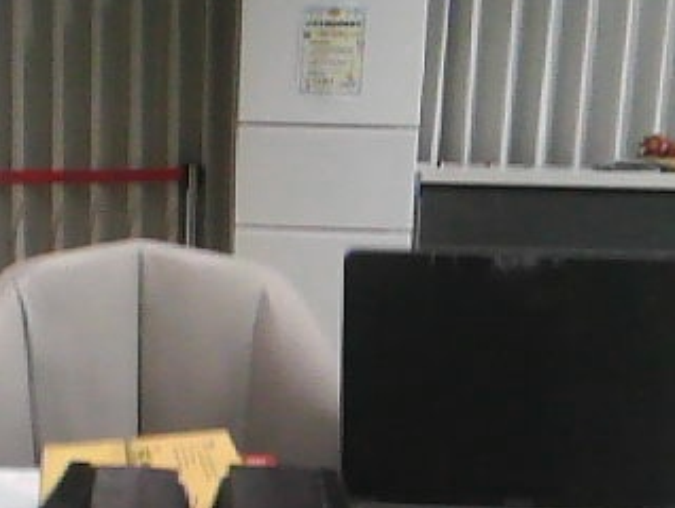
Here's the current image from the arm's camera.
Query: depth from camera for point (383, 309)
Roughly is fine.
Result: 0.86 m.
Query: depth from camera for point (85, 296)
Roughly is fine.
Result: 1.19 m.
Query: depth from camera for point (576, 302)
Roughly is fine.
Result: 0.88 m.
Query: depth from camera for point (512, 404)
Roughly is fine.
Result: 0.87 m.
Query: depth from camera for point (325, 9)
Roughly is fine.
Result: 3.22 m.
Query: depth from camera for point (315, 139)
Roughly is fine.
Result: 3.28 m.
